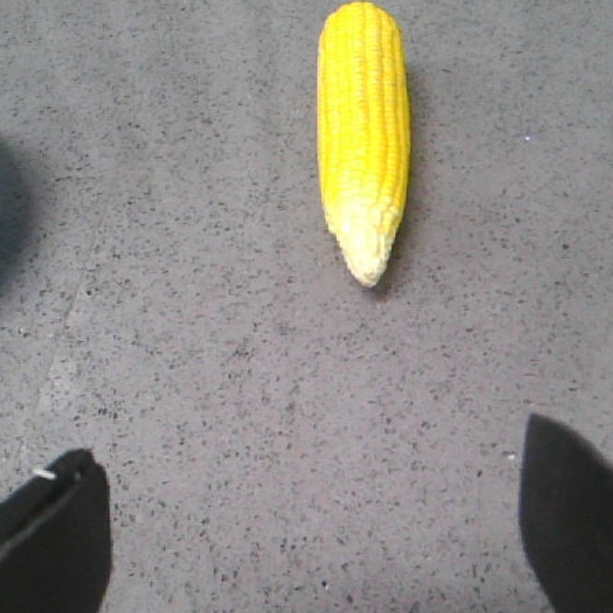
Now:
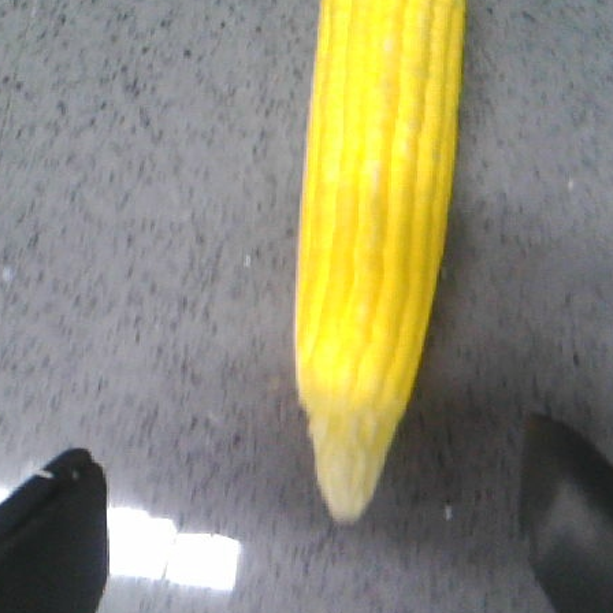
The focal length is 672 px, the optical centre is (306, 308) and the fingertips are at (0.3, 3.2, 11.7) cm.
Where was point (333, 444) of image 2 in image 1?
[353, 230]
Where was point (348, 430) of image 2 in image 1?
[362, 218]
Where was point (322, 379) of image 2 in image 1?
[341, 194]
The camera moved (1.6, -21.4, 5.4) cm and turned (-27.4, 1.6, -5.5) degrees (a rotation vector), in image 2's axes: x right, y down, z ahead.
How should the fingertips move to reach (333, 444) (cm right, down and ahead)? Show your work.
In image 1: (353, 230)
Lens distortion: small
Without the rotation = (353, 230) rotated by (27.4, -1.6, 5.5) degrees = (368, -139)
Parallax in y = -139 - 444 = -583 px
Pixels from centre = -139 - 308 = -447 px
Depth = (focal length * move down - pixels from centre * move ahead) / parallax = (672 * (-21.4) - (-447) * 5.4) / (-583) = (-14380.8 - (-2413.8)) / (-583) = -11967 / (-583) = 20.5 cm
Right of the camera = (x - centre x) * depth / focal length = (333 - 306) * 20.5 / 672 = 0.8 cm
Down from the camera = (y - centre y) * depth / focal length = (444 - 308) * 20.5 / 672 = 4.1 cm
Offset = (right, down, depth) - fingertips = (0.8, 4.1, 20.5) - (0.3, 3.2, 11.7) = (0.5, 0.9, 8.8) cm
Is that point where the fingertips would close? no
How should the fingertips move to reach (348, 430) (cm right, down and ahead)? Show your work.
In image 1: (362, 218)
Lens distortion: small
Without the rotation = (362, 218) rotated by (27.4, -1.6, 5.5) degrees = (380, -155)
Parallax in y = -155 - 430 = -585 px
Pixels from centre = -155 - 308 = -463 px
Depth = (focal length * move down - pixels from centre * move ahead) / parallax = (672 * (-21.4) - (-463) * 5.4) / (-585) = (-14380.8 - (-2500.2)) / (-585) = -11880.6 / (-585) = 20.3 cm
Right of the camera = (x - centre x) * depth / focal length = (348 - 306) * 20.3 / 672 = 1.3 cm
Down from the camera = (y - centre y) * depth / focal length = (430 - 308) * 20.3 / 672 = 3.7 cm
Offset = (right, down, depth) - fingertips = (1.3, 3.7, 20.3) - (0.3, 3.2, 11.7) = (1.0, 0.5, 8.6) cm
Is that point where the fingertips would close? no
